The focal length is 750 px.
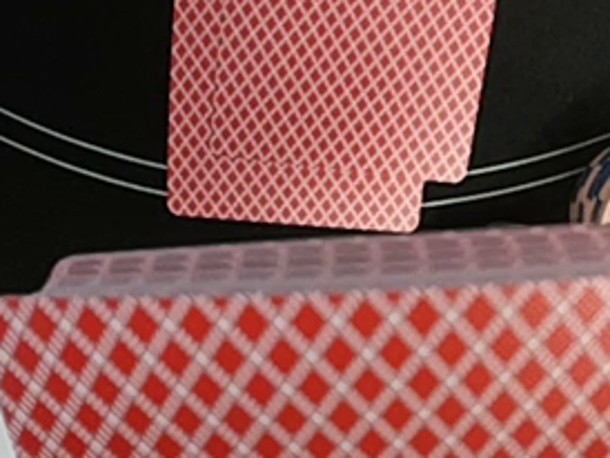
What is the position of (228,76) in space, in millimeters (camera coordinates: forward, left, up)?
(175, 18, 36)

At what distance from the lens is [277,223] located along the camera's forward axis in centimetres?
18.8

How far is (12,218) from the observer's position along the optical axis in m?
0.190

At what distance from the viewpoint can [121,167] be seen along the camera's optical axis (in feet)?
0.604

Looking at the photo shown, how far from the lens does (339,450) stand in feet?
0.180

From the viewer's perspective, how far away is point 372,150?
0.180 metres

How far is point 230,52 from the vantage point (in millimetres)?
173

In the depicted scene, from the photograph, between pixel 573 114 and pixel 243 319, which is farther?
pixel 573 114

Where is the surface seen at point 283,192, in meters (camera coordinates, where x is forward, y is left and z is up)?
(0.185, 0.005, 0.009)

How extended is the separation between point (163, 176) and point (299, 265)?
0.133m

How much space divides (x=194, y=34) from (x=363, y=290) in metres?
0.134

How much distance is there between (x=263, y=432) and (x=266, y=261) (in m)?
0.013

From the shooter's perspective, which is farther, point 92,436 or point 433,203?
point 433,203

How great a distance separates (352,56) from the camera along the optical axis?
172mm

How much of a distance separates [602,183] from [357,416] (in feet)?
0.421

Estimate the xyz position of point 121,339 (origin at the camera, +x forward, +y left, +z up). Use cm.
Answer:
(5.3, 1.3, -0.8)

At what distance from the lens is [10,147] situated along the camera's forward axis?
0.183m

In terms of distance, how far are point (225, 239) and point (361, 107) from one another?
0.156 ft

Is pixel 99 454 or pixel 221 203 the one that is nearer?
pixel 99 454

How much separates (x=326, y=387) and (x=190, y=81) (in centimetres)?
13.4

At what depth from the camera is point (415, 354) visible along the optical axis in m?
0.051
